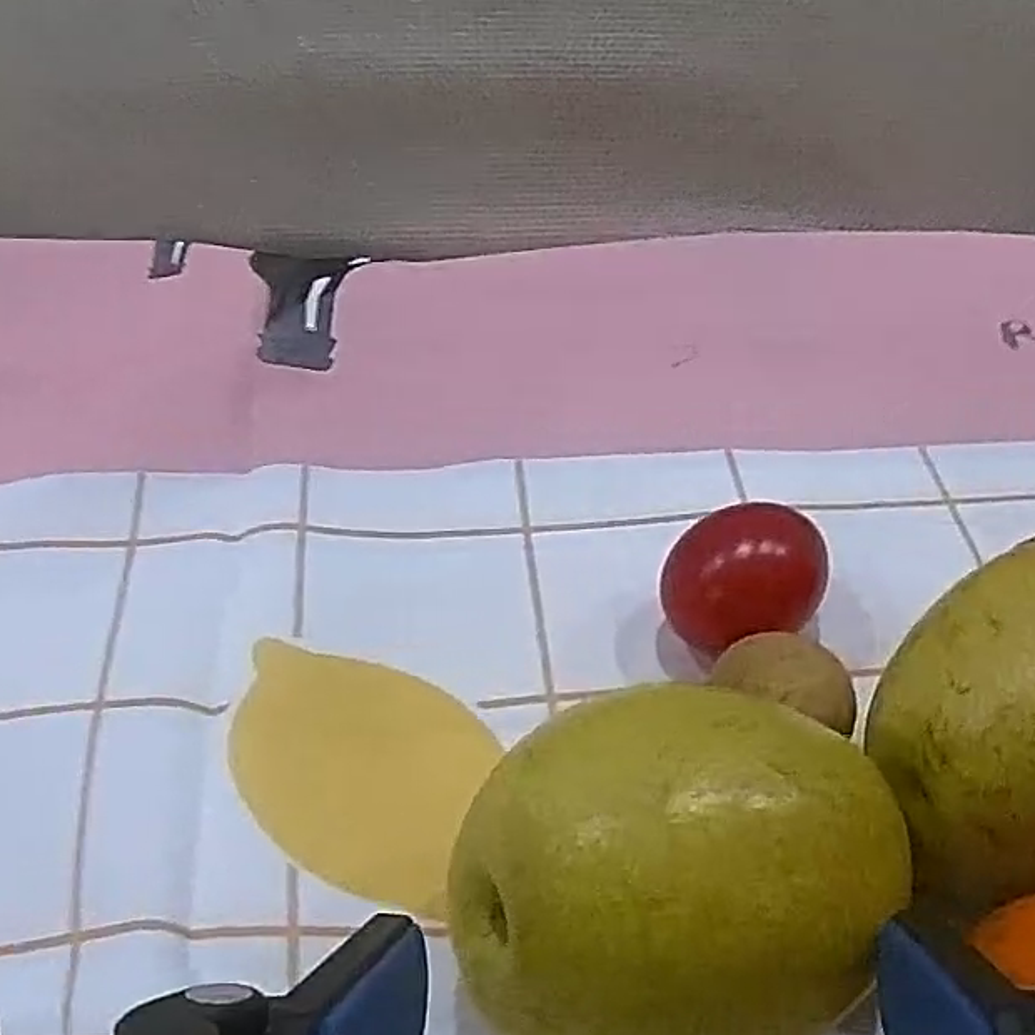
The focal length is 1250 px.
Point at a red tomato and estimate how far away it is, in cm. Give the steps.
Pixel: (750, 571)
Opposite edges: (661, 598), (826, 549)
Apparent size = √((826 - 661)² + (598 - 549)²) = 172 px
Actual size ≈ 3.3 cm
Distance = focal length · actual size / apparent size = 1250 · 3.3 / 172 = 24.0 cm
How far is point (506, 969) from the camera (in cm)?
15.6
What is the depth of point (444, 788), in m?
0.216
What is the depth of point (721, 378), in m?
0.312
